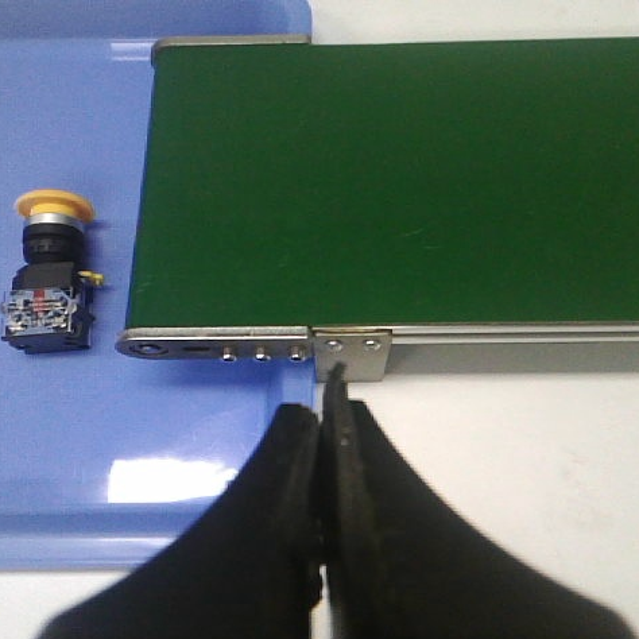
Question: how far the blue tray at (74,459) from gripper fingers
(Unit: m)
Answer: About 0.234 m.

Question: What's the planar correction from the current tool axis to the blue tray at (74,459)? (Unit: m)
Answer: 0.113 m left, then 0.110 m down.

